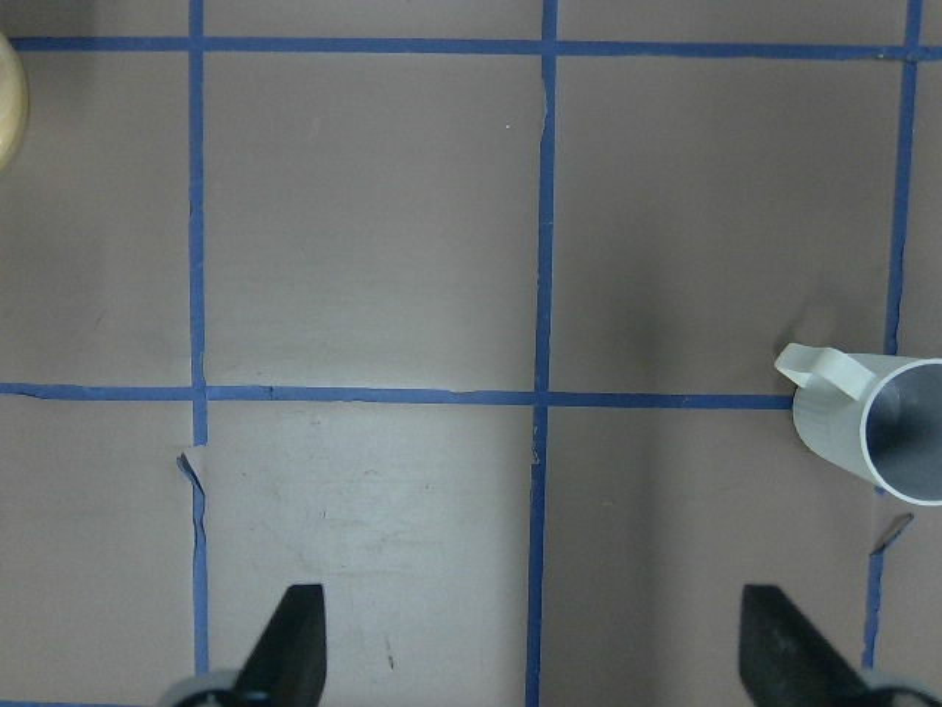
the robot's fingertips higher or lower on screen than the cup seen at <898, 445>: Lower.
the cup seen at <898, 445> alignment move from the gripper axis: Right: 0.273 metres / down: 0.037 metres.
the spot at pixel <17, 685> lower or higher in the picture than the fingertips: Lower.
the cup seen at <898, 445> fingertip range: 0.410 metres.
